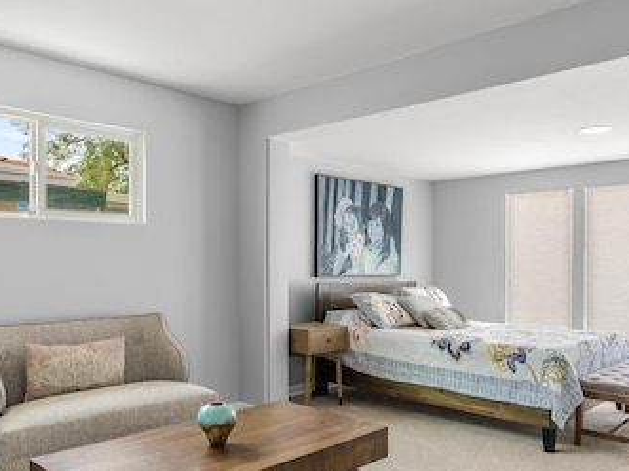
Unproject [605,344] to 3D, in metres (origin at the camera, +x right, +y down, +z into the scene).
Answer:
(2.23, 0.84, 4.44)

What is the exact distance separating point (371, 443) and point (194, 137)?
9.12ft

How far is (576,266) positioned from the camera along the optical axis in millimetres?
6011

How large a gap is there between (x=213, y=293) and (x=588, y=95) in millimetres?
2950

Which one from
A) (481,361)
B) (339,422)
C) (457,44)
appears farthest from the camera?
(481,361)

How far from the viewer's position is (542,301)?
6274 millimetres

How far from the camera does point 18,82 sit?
3608mm

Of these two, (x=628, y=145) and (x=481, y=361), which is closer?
(x=481, y=361)

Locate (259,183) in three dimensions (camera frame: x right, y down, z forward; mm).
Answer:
(-426, -404, 4591)

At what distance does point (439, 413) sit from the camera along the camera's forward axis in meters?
4.77

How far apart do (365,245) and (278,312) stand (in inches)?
70.9

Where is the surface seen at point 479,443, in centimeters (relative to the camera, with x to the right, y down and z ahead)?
(114, 143, 397)

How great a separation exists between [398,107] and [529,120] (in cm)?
111

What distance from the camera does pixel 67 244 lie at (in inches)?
150

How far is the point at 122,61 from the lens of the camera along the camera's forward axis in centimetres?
377

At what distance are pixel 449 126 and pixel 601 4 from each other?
1.60 metres

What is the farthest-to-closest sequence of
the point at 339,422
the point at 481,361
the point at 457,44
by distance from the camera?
the point at 481,361
the point at 457,44
the point at 339,422

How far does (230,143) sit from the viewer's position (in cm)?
476

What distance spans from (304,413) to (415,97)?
6.44 ft

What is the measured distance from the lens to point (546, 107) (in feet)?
12.4

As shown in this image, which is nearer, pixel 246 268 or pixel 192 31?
pixel 192 31

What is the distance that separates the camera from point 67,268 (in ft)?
12.4

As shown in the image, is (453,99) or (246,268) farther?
(246,268)
